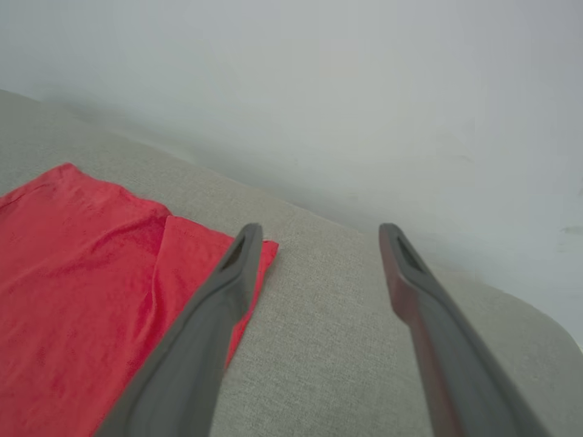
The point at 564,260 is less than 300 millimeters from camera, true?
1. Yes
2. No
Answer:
2
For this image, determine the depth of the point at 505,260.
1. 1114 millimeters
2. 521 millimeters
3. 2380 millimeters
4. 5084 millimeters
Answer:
2
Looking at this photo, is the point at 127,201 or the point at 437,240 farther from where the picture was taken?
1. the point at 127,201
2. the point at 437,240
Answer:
2
